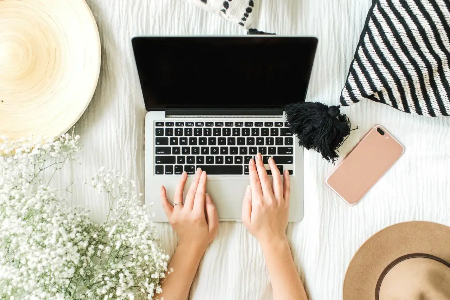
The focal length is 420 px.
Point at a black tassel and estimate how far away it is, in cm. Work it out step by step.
Position in the image: (318, 127)
Edge pixels: (287, 105), (342, 143)
Size in the image = √((342 − 287)² + (143 − 105)²) = 67 px
Actual size ≈ 12.5 cm
Depth = focal length × actual size ÷ size in the image = 420 × 12.5 ÷ 67 = 78.4 cm
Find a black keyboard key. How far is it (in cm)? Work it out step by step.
Position in the image: (222, 169)
Edge pixels: (196, 167), (241, 170)
Size in the image = √((241 − 196)² + (170 − 167)²) = 45 px
Actual size ≈ 8.8 cm
Depth = focal length × actual size ÷ size in the image = 420 × 8.8 ÷ 45 = 82.1 cm
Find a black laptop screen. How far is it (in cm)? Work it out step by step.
Position in the image: (224, 71)
Edge pixels: (137, 71), (310, 69)
Size in the image = √((310 − 137)² + (71 − 69)²) = 173 px
Actual size ≈ 31.5 cm
Depth = focal length × actual size ÷ size in the image = 420 × 31.5 ÷ 173 = 76.5 cm
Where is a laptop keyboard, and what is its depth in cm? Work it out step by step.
Position in the image: (220, 146)
Edge pixels: (155, 149), (293, 144)
Size in the image = √((293 − 155)² + (149 − 144)²) = 138 px
Actual size ≈ 26.8 cm
Depth = focal length × actual size ÷ size in the image = 420 × 26.8 ÷ 138 = 81.6 cm
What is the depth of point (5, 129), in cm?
75.1
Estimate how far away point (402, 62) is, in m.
0.742
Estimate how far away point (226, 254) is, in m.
0.826
